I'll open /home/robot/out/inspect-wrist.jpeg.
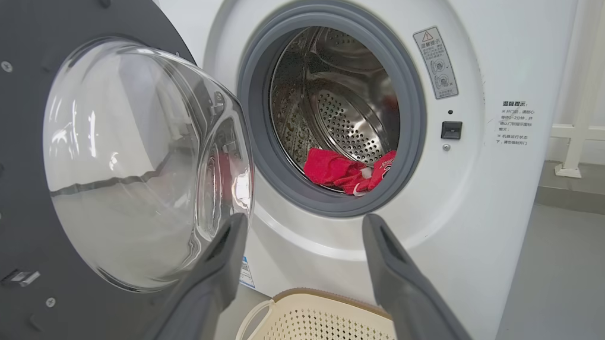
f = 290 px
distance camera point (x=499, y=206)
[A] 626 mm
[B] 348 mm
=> B
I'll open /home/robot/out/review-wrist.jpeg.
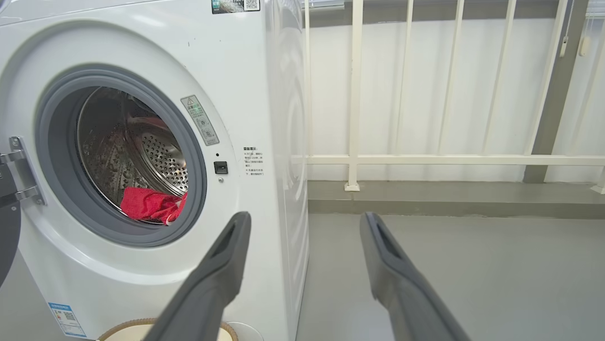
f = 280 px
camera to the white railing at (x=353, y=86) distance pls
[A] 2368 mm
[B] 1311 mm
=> B
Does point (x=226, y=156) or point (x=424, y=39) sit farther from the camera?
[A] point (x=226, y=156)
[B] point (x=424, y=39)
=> B
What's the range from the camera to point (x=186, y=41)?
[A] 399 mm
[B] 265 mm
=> A
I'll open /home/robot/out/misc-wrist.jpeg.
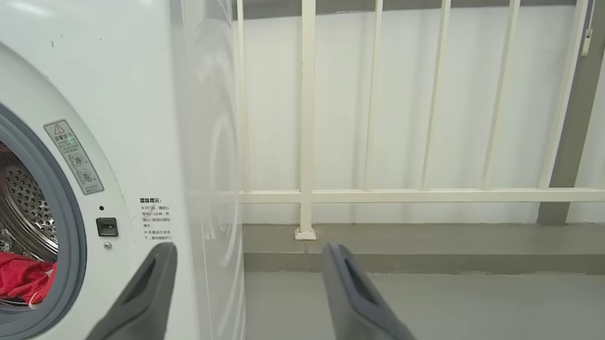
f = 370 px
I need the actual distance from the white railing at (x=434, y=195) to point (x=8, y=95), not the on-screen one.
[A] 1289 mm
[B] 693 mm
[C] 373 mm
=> A
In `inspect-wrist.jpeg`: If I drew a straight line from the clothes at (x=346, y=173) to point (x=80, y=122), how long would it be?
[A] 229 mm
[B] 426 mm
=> B
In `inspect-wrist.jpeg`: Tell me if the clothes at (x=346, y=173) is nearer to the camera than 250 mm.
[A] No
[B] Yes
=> A
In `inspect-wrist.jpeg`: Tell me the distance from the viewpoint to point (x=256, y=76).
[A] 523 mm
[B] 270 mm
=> A
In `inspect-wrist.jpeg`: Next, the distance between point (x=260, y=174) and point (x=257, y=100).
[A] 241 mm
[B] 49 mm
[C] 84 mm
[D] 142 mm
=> D
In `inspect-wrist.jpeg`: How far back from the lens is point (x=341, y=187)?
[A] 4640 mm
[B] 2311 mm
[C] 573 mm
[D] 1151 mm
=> C
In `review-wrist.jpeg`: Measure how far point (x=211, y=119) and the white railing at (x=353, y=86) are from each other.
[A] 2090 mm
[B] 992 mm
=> B
